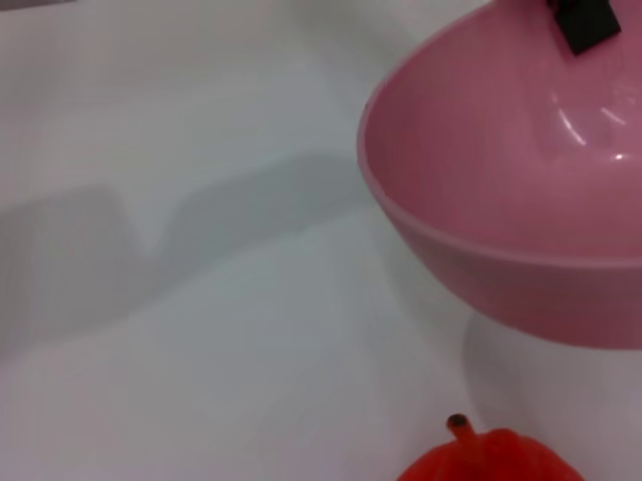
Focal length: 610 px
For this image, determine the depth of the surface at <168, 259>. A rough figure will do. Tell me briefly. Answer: The surface at <168, 259> sits about 14 inches away.
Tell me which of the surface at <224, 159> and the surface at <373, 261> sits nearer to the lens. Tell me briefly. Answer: Should be the surface at <373, 261>.
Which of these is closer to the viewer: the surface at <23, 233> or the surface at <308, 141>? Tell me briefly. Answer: Going with the surface at <23, 233>.
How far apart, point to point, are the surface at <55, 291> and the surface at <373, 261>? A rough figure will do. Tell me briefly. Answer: It comes to 7 inches.
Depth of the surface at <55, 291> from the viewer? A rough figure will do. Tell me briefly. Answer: The surface at <55, 291> sits about 13 inches away.
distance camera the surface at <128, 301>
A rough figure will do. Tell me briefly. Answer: The camera is 13 inches from the surface at <128, 301>.
